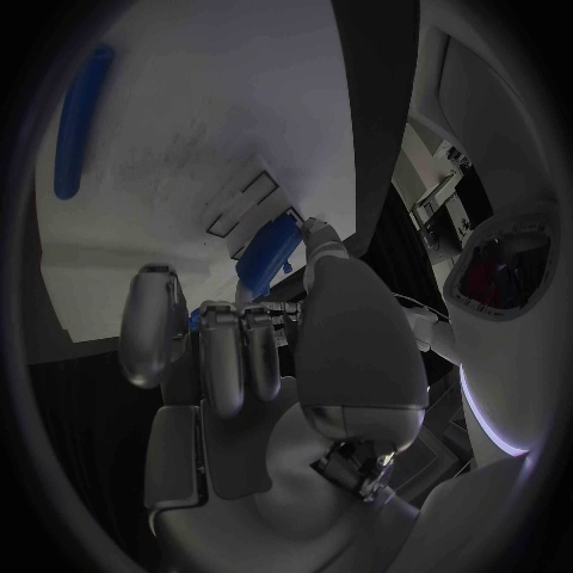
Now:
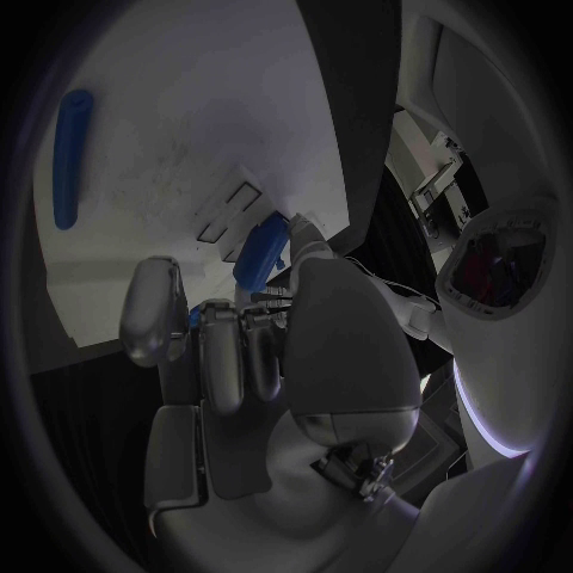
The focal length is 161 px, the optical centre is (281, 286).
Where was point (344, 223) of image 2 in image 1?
[351, 230]
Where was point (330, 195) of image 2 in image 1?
[340, 198]
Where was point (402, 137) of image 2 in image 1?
[405, 149]
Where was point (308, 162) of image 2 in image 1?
[324, 162]
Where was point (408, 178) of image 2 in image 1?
[410, 190]
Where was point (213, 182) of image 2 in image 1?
[228, 170]
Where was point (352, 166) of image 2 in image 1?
[364, 170]
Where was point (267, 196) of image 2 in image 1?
[283, 191]
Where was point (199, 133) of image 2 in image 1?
[221, 113]
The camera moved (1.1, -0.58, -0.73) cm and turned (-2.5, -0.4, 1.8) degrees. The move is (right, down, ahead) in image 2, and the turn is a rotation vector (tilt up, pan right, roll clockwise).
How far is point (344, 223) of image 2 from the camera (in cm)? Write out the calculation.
Match in image 1: (351, 230)
Lens distortion: too large to triangulate
Depth ≈ 30.2 cm
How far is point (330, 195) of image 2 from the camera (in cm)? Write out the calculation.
Match in image 1: (340, 198)
Lens distortion: too large to triangulate
Depth ≈ 18.1 cm
